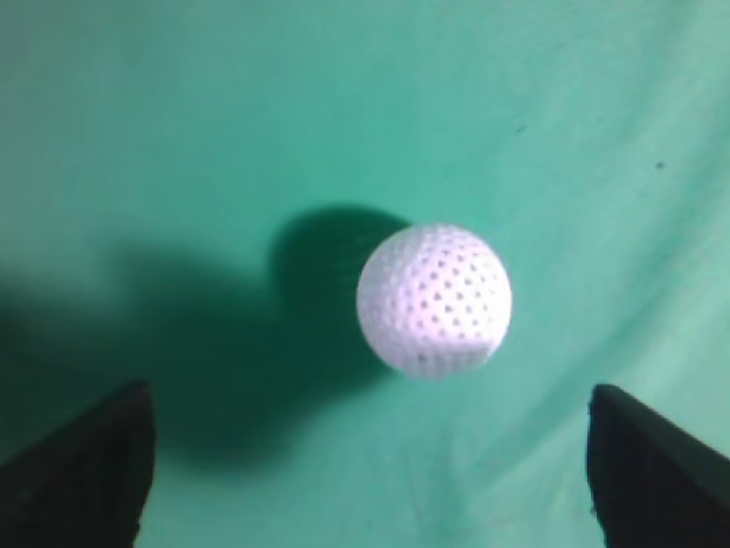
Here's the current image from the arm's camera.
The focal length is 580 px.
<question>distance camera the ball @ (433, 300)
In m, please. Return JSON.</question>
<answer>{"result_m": 0.141}</answer>
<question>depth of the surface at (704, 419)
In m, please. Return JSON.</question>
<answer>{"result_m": 0.184}</answer>
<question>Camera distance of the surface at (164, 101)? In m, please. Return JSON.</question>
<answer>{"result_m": 0.193}</answer>
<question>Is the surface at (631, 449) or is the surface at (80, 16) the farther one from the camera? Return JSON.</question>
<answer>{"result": "surface at (80, 16)"}</answer>
